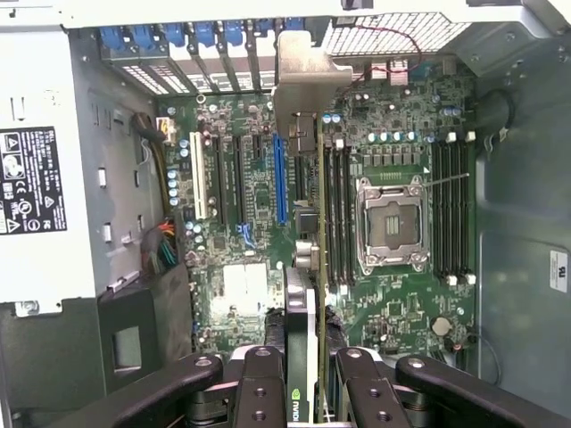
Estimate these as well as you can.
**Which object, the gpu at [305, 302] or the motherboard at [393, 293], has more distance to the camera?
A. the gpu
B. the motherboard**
B

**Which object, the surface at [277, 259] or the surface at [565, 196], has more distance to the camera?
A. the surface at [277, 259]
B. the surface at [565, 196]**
A

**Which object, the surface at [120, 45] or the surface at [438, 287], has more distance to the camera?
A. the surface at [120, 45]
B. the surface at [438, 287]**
B

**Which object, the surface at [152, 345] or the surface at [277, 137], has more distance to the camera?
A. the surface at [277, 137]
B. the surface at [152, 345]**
A

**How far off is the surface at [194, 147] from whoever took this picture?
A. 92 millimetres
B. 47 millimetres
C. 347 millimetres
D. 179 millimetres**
C

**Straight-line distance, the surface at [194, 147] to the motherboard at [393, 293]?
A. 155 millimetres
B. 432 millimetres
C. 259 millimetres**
C

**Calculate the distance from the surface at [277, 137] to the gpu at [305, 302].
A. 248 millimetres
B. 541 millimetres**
A

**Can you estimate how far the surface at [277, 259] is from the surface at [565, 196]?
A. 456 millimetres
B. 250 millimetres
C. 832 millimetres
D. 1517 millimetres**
B

